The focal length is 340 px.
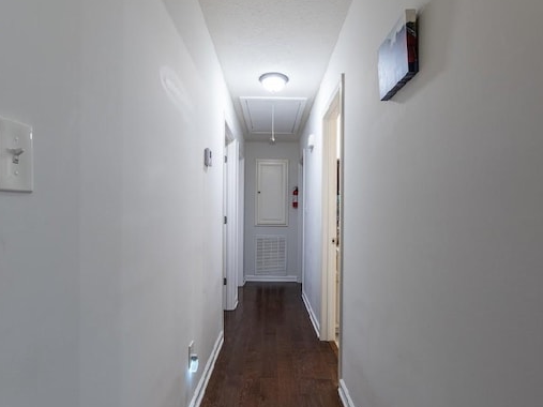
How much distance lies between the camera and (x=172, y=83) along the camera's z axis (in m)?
1.56

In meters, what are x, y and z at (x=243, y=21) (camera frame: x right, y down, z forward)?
(-0.18, -1.20, 2.24)

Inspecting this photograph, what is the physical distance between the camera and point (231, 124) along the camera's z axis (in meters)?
3.69

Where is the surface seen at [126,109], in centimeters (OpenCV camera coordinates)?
(-46, -30, 108)

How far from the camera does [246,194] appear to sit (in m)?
5.60

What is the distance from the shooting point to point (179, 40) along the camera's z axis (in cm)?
164

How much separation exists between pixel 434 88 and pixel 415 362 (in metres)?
0.89

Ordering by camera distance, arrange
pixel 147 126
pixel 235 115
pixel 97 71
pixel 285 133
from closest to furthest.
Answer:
pixel 97 71
pixel 147 126
pixel 235 115
pixel 285 133

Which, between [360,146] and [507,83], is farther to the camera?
[360,146]

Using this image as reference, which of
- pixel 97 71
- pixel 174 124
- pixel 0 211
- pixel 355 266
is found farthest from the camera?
pixel 355 266

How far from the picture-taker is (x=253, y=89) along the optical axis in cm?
344

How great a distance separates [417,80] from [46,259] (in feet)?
3.85

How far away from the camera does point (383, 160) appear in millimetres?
1467

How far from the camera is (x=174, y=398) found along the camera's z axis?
158 cm

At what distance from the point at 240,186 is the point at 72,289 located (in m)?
4.45

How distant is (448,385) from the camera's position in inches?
35.8

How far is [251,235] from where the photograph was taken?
5.63 meters

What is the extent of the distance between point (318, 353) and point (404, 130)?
7.19ft

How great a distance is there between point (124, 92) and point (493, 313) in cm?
116

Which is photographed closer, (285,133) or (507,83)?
(507,83)

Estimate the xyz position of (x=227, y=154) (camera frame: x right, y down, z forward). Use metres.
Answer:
(-0.49, -0.55, 3.81)

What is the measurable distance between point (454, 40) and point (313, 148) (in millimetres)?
2921

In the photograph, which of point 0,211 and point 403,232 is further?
point 403,232
